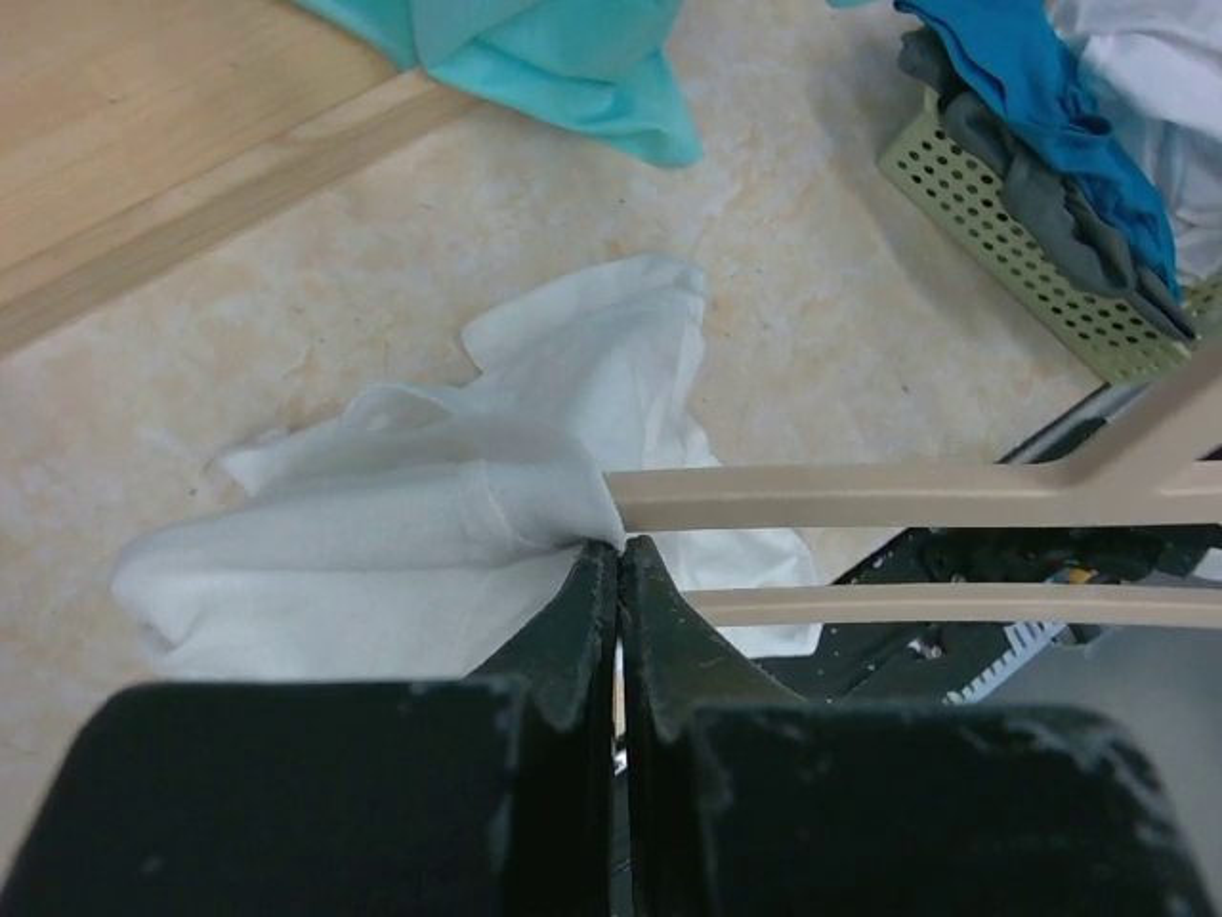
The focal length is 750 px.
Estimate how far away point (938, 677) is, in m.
0.54
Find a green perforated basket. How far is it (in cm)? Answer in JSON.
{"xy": [948, 182], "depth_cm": 53.3}
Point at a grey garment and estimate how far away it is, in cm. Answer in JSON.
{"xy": [1089, 249], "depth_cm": 47.9}
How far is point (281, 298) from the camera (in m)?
0.47
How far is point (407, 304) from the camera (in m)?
0.48
